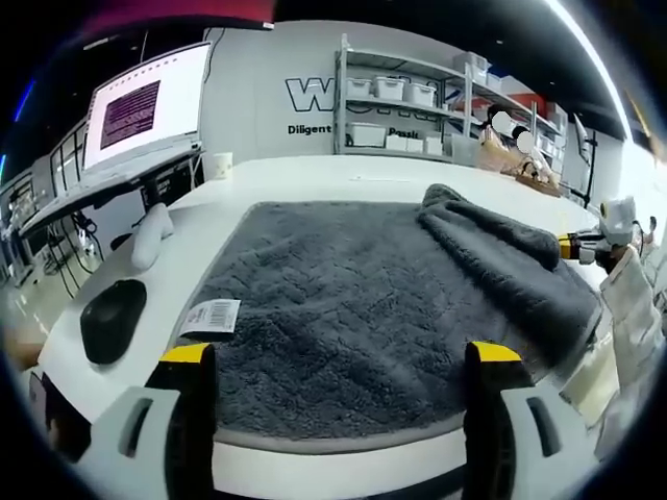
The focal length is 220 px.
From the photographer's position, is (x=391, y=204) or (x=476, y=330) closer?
(x=476, y=330)

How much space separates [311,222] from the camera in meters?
0.298

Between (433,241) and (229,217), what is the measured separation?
30.9 cm

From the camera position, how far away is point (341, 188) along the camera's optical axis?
1.556ft

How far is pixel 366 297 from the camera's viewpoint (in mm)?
172

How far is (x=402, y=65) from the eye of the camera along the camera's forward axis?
1.841m

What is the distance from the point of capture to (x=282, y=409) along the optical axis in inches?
3.65

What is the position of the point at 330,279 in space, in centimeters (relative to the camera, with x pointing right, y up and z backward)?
(-0.6, -2.6, -19.1)

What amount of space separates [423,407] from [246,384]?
10.2 cm

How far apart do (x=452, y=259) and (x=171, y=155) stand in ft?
1.269

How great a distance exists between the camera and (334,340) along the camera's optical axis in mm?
137

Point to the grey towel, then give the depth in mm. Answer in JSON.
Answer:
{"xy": [354, 302], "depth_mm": 168}

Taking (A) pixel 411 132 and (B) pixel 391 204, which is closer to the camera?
(B) pixel 391 204

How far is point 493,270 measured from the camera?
178mm

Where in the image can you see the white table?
(314, 172)

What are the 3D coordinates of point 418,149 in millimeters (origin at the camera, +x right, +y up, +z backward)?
(994, 1230, -2380)

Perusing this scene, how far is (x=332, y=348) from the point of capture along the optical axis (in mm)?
131

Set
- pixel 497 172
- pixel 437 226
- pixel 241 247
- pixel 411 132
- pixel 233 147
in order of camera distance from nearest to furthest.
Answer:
pixel 241 247
pixel 437 226
pixel 497 172
pixel 233 147
pixel 411 132

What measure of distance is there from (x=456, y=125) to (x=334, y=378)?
11.505ft
